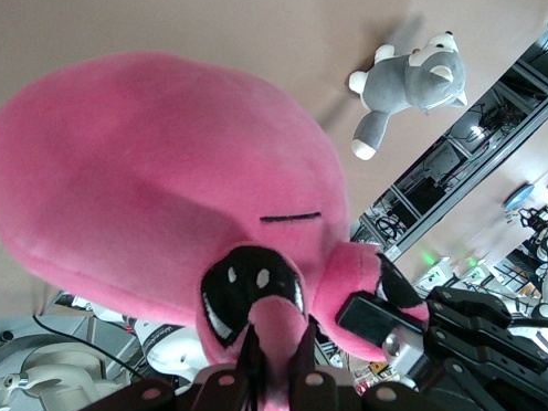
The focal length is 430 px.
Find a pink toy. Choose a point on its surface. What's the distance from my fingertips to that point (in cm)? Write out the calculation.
Where the fingertips would meet: at (280, 363), depth ≈ 16.4 cm
Pink toy: at (160, 185), depth ≈ 18.3 cm
Forward = object depth - fingertip depth = 18.3 - 16.4 = 1.9 cm
Right of the fingertips ≈ -5.3 cm
Down from the fingertips ≈ -6.9 cm
Straight-line distance = √(forward² + right² + down²) = √(1.9² + (-5.3)² + (-6.9)²) = 8.9 cm
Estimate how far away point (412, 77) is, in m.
0.74
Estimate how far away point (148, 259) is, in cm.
18.0
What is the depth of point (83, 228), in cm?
17.6
